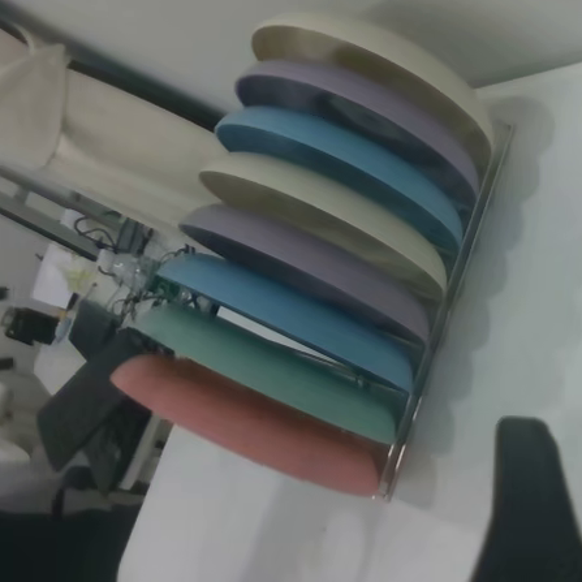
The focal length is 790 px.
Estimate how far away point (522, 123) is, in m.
0.60
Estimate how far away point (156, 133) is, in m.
0.98
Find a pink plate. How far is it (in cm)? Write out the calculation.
Position in the image: (251, 423)
Opposite edges: (119, 365), (378, 480)
Apparent span = sqrt((378 - 119)^2 + (480 - 365)^2) = 283 px
Actual span: about 18.9 cm
Depth = focal length * actual span / apparent span = 790 * 18.9 / 283 = 52.8 cm
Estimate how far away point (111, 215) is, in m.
2.11
